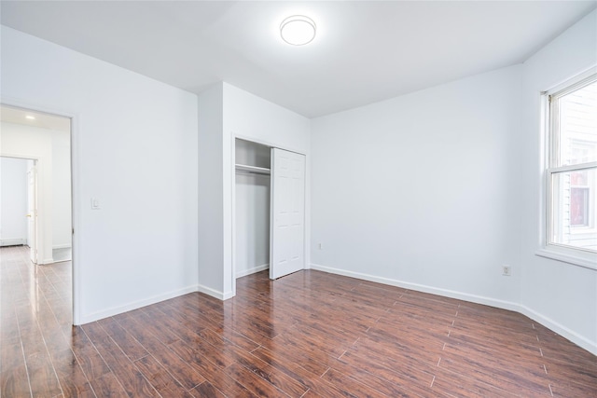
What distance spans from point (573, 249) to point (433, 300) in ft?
4.89

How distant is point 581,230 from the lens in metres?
2.35

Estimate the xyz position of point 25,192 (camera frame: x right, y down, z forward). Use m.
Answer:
(-8.04, -0.19, 7.34)

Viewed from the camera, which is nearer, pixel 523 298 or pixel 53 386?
pixel 53 386

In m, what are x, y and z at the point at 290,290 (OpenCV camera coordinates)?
(-0.12, 1.33, 3.63)

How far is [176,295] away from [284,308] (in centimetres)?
151

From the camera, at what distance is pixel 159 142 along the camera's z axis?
3.24 metres

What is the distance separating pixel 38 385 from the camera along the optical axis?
5.68 feet

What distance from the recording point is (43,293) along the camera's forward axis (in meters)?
3.44

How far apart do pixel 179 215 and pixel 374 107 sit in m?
3.39

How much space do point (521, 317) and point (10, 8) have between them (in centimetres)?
559

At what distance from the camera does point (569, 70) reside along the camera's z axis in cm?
232

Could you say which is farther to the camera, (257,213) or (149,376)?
(257,213)

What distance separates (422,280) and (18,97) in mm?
4971

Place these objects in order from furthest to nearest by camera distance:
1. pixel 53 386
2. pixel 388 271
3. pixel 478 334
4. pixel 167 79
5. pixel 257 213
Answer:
pixel 257 213, pixel 388 271, pixel 167 79, pixel 478 334, pixel 53 386

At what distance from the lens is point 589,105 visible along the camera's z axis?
2.28 meters

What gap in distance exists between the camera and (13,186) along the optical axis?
23.6ft

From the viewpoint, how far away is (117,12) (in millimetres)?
2051

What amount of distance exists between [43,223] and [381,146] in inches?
265

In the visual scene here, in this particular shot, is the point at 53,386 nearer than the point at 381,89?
Yes

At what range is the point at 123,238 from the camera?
2.92 m

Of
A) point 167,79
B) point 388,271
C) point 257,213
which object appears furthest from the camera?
point 257,213

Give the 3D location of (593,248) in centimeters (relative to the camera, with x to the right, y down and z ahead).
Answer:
(262, 44, 221)
